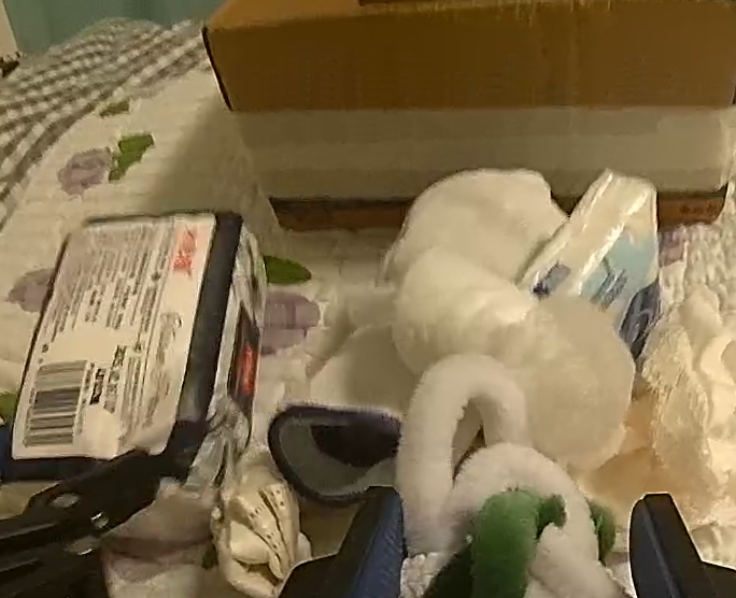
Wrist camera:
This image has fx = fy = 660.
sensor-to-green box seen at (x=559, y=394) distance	Not in frame
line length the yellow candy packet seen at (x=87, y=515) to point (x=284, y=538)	Not found
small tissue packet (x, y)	(x=596, y=260)
